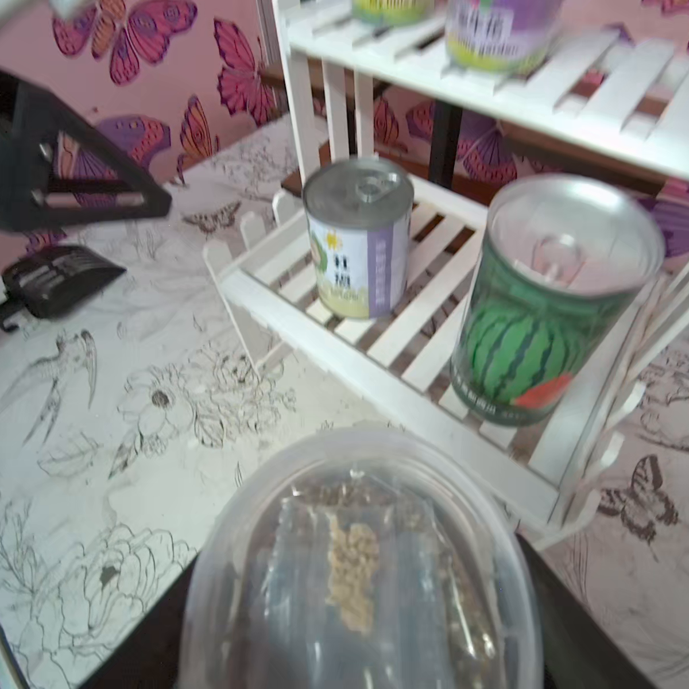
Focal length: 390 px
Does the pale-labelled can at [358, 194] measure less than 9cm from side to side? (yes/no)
Yes.

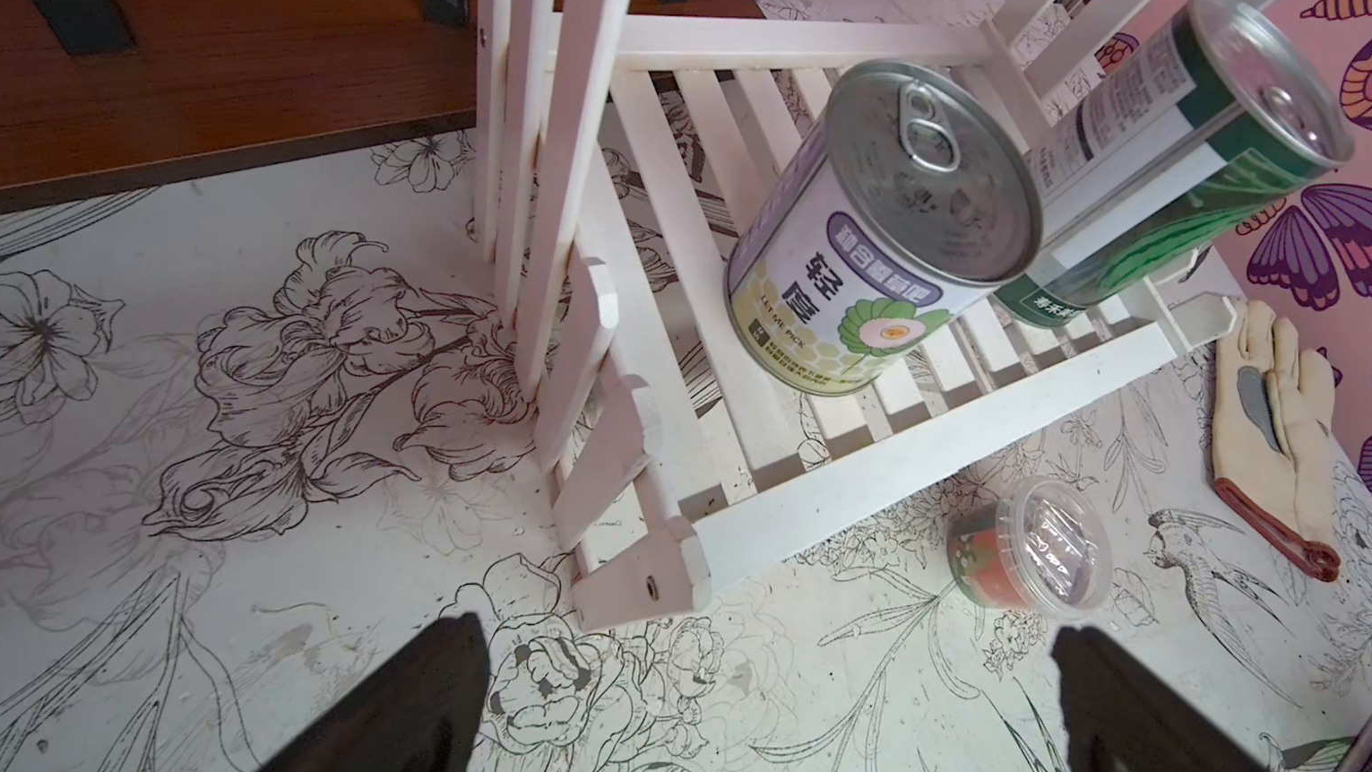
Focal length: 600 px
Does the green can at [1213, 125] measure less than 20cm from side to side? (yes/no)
Yes.

